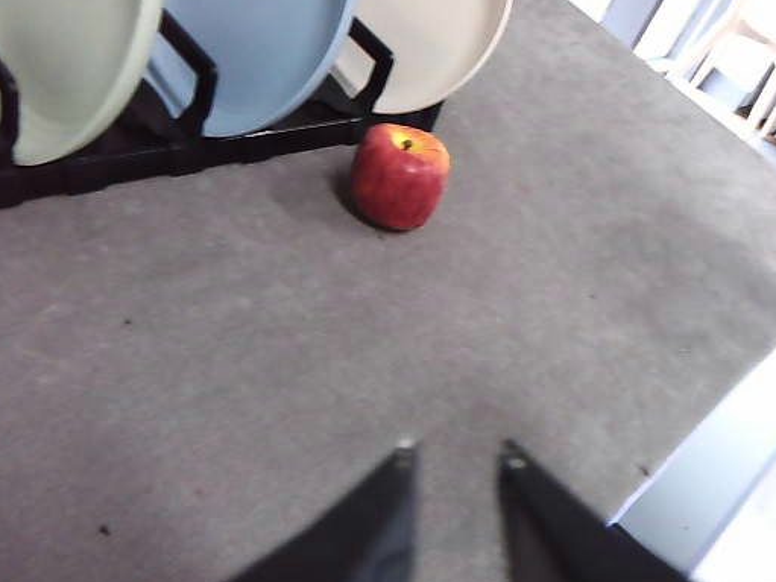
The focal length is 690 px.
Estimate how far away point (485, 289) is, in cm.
53.0
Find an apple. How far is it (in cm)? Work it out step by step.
Location: (403, 163)
Opposite edges: (383, 225), (413, 127)
Apparent size = √((413 − 383)² + (225 − 127)²) = 102 px
Physical size ≈ 7.4 cm
Depth = focal length × physical size ÷ apparent size = 690 × 7.4 ÷ 102 = 50.1 cm
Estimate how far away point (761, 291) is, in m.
0.707
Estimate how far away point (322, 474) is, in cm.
36.8
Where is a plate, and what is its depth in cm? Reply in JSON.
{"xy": [72, 23], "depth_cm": 40.6}
